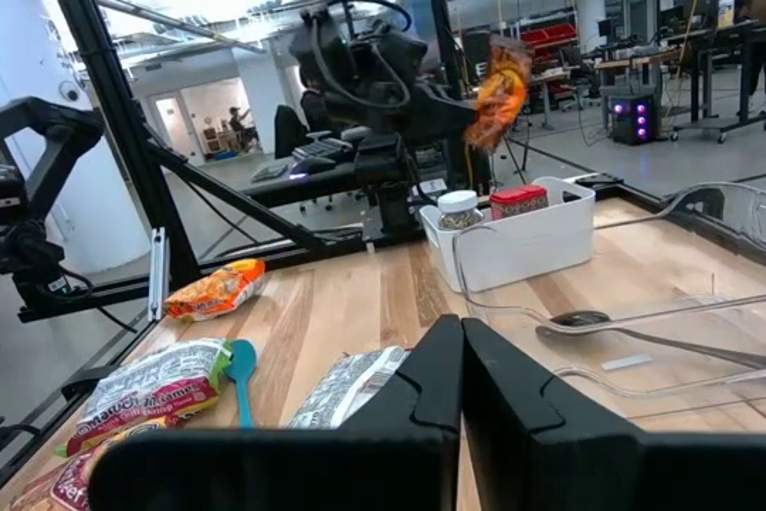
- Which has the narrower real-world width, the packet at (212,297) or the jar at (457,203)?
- the jar
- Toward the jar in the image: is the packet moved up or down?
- up
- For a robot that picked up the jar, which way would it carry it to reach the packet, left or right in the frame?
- left
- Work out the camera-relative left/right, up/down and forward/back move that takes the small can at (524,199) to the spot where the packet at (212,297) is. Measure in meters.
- left 0.410 m, then down 0.127 m, then forward 0.028 m
